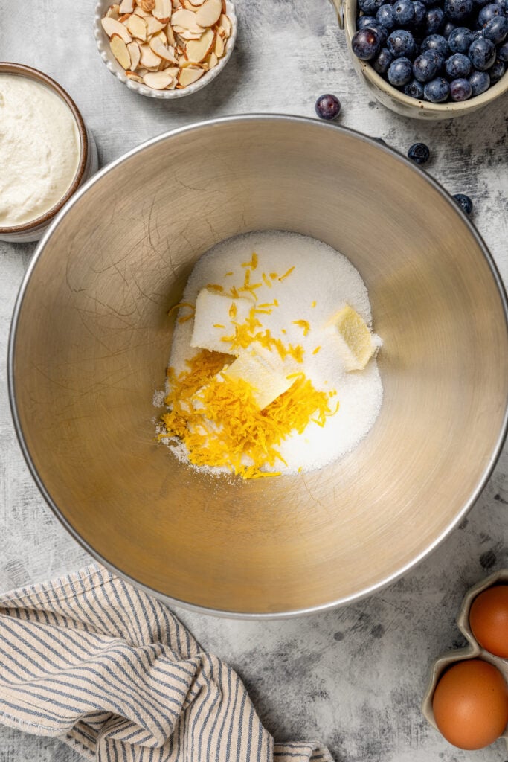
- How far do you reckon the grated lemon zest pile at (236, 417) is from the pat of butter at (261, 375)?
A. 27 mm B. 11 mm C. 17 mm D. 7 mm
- A.
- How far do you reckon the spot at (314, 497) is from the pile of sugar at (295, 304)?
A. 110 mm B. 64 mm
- A.
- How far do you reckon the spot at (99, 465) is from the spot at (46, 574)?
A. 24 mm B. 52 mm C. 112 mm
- C.
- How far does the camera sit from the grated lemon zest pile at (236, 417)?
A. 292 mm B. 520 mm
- B.
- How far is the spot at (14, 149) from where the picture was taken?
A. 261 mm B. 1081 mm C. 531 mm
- C.
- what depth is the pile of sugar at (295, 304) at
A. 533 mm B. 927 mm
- A.
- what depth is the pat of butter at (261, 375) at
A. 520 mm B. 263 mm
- A.
